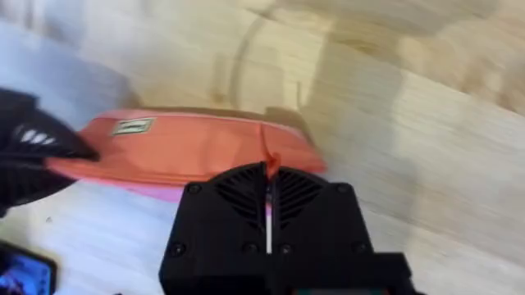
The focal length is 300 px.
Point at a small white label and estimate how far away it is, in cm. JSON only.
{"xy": [137, 125], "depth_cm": 26.5}
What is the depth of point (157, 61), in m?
0.28
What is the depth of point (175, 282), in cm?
11.0
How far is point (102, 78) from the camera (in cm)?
29.9
